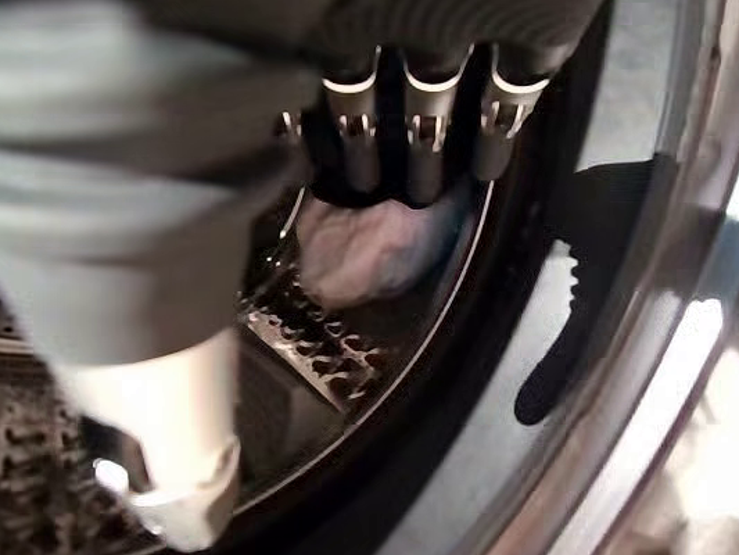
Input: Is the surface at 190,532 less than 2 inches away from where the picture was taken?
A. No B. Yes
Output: A
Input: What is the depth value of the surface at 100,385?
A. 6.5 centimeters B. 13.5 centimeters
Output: A
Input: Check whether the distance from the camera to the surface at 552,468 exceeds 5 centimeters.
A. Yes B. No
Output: A
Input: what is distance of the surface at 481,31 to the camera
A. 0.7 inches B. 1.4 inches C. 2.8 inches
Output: C
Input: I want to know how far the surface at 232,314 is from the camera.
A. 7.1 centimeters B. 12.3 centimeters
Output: A
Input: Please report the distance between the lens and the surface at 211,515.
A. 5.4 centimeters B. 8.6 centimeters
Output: B
